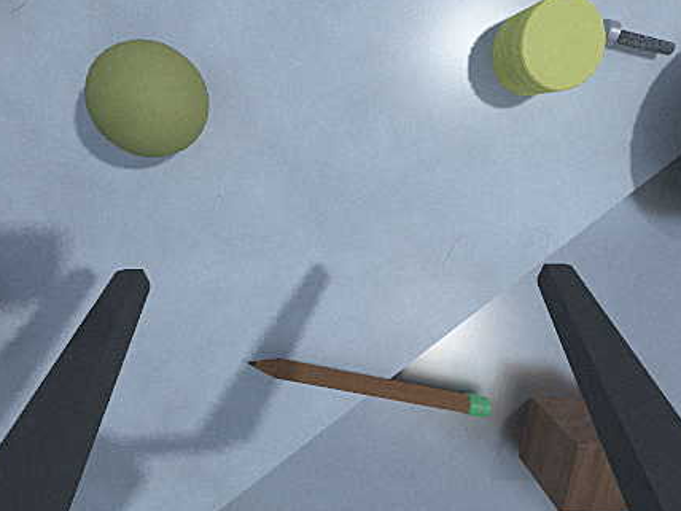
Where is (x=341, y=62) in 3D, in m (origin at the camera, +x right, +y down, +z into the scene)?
(0.000, -0.086, 0.182)

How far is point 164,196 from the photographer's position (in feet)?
0.62

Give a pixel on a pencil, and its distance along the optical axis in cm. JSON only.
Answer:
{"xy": [374, 386], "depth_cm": 21.9}

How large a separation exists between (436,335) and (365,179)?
0.09 meters

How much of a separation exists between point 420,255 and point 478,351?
0.07 metres

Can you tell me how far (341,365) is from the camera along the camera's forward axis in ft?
0.74

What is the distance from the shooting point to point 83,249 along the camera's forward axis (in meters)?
0.19

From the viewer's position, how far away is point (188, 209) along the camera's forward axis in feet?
0.63

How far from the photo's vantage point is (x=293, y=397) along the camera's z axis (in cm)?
22.6

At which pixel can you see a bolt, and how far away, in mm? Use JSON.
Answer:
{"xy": [635, 39], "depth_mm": 188}

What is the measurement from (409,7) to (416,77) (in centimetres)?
3.0

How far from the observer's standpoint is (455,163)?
0.20 m

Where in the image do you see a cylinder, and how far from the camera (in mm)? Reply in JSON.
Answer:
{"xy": [549, 45], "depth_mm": 167}

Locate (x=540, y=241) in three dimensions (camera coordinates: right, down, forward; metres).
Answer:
(0.103, -0.008, 0.220)

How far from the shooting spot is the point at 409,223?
0.682ft

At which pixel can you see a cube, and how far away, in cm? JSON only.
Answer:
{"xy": [568, 457], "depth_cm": 21.7}

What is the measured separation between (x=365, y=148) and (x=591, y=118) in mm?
114

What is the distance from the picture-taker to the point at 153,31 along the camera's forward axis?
16.9 cm

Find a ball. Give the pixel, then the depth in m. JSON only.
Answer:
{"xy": [147, 97], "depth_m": 0.138}
